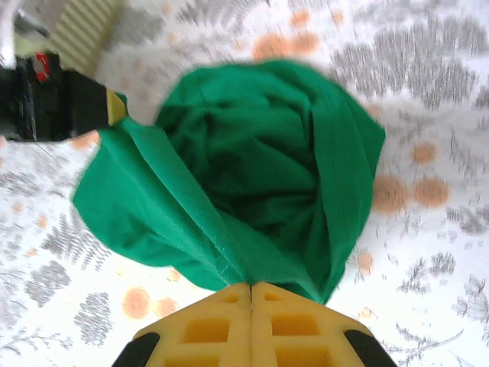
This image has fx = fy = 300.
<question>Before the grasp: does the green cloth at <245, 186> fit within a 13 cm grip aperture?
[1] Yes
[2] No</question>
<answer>2</answer>
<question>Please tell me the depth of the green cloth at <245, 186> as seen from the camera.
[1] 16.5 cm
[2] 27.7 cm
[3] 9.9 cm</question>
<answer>2</answer>
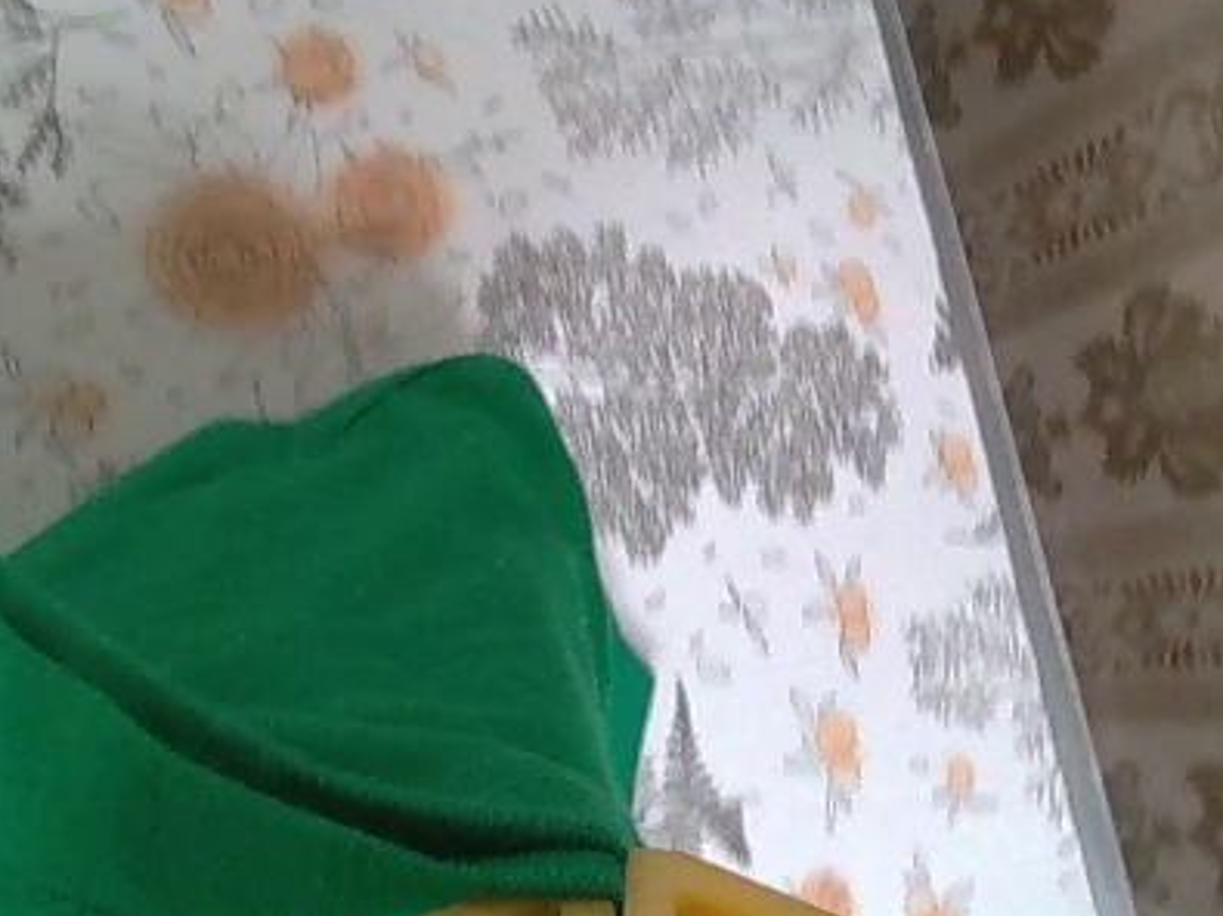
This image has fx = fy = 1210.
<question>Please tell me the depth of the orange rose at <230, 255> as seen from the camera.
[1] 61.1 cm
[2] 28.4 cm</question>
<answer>2</answer>
